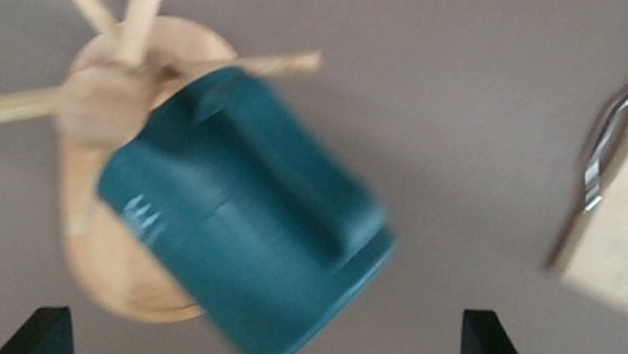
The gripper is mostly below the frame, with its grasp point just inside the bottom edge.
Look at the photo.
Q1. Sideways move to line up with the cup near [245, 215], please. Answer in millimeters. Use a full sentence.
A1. The lateral offset of the cup near [245, 215] from the gripper fingertips is 12 mm to the left.

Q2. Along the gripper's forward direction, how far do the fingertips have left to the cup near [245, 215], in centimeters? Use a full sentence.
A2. The approach-axis offset between the TCP and the cup near [245, 215] is 6.9 cm.

